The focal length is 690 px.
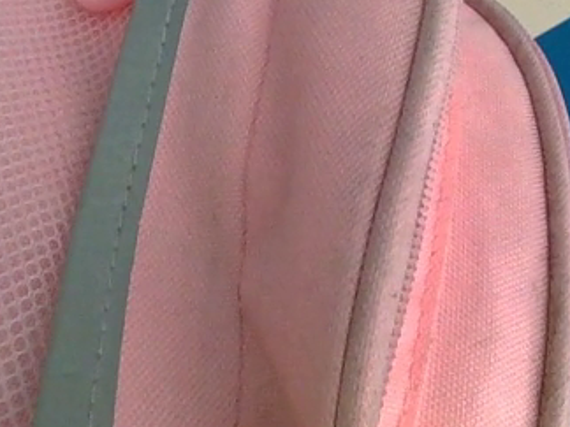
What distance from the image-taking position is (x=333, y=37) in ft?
0.35

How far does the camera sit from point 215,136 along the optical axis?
0.379ft

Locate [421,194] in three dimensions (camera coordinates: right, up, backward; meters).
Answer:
(0.018, 0.002, -0.088)

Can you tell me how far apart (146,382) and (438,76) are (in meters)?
0.06

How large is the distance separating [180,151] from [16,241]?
2.9 cm

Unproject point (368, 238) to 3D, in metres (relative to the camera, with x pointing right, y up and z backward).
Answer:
(0.011, -0.003, -0.087)

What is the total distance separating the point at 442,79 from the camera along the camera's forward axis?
0.09m

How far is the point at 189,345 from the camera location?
0.11 metres

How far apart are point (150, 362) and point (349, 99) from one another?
0.05 metres

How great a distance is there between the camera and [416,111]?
0.301ft

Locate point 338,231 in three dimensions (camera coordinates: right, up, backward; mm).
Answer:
(7, -2, -92)

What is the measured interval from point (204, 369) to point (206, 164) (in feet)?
0.11

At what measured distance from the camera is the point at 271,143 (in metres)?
0.11

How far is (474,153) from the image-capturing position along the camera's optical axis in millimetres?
115

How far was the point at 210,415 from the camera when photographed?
10.3 centimetres

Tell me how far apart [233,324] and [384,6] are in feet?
0.17

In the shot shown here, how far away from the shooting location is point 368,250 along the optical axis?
86 mm
